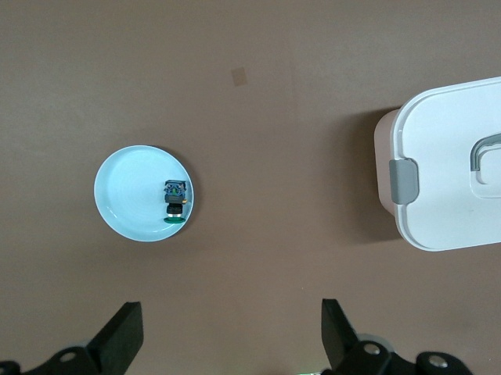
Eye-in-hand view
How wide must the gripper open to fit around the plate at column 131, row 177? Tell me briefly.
Maybe 18.5 cm.
